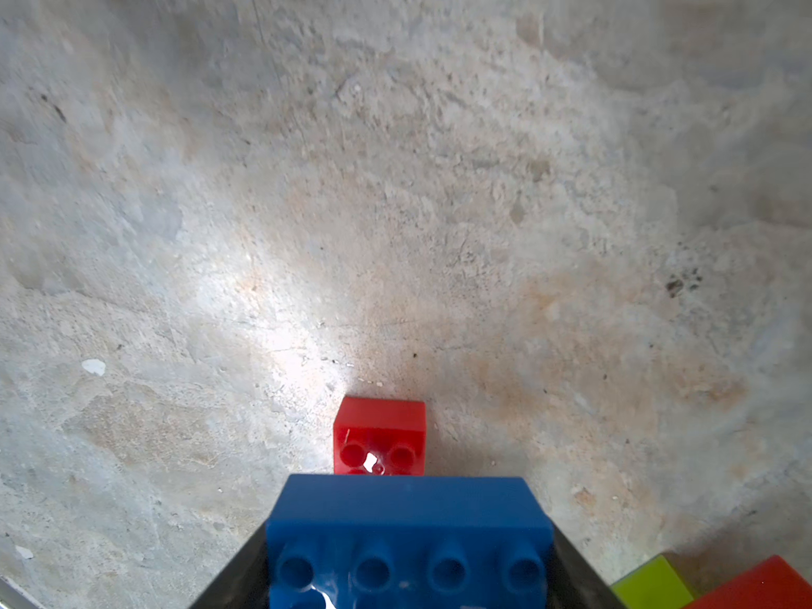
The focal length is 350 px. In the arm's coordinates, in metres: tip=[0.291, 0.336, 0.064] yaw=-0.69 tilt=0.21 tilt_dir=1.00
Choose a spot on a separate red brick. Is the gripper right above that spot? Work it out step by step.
Separate red brick: at (378, 426)
Going straight down, the gripper lands at: (405, 473)
Error right in the picture ≈ -0.009 m
Error up in the picture ≈ 0.014 m
Picture right, in the arm's axes = (cos(yaw), sin(yaw)) = (cos(-0.69), sin(-0.69)) = (0.771, -0.637)
Picture up, in the arm's axes = (-sin(yaw), cos(yaw)) = (0.637, 0.771)
Move = error right × picture right + error up × picture up = -0.009 × (0.771, -0.637) + 0.014 × (0.637, 0.771) = (0.002, 0.017) m
Goal = tip + move = (0.291, 0.336) + (0.002, 0.017) = (0.293, 0.353) m
Length of the move = √(0.002² + 0.017²) = 0.017 m
Lined up (within 0.02 m)? 0.017 < 0.02, so yes
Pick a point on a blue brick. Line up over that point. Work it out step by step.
Blue brick: at (413, 550)
Going straight down, the gripper lands at: (405, 473)
Error right in the picture ≈ 0.002 m
Error up in the picture ≈ 0.016 m (as if seen from straight overhead; perspective puts the point's pixel below the landing spot)
Picture right, in the arm's axes = (cos(yaw), sin(yaw)) = (cos(-0.69), sin(-0.69)) = (0.771, -0.637)
Picture up, in the arm's axes = (-sin(yaw), cos(yaw)) = (0.637, 0.771)
Move = error right × picture right + error up × picture up = 0.002 × (0.771, -0.637) + 0.016 × (0.637, 0.771) = (0.012, 0.011) m
Goal = tip + move = (0.291, 0.336) + (0.012, 0.011) = (0.303, 0.347) m
Length of the move = √(0.012² + 0.011²) = 0.016 m
Lined up to begin with (within 0.02 m)? 0.016 < 0.02, so yes
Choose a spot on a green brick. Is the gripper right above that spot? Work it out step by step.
Green brick: at (653, 592)
Going straight down, the gripper lands at: (405, 473)
Error right in the picture ≈ 0.102 m
Error up in the picture ≈ -0.060 m
Picture right, in the arm's axes = (cos(yaw), sin(yaw)) = (cos(-0.69), sin(-0.69)) = (0.771, -0.637)
Picture up, in the arm's axes = (-sin(yaw), cos(yaw)) = (0.637, 0.771)
Move = error right × picture right + error up × picture up = 0.102 × (0.771, -0.637) + (-0.060) × (0.637, 0.771) = (0.040, -0.111) m
Goal = tip + move = (0.291, 0.336) + (0.040, -0.111) = (0.331, 0.225) m
Length of the move = √(0.040² + (-0.111)²) = 0.118 m
Lined up (within 0.02 m)? 0.118 ≥ 0.02, so no
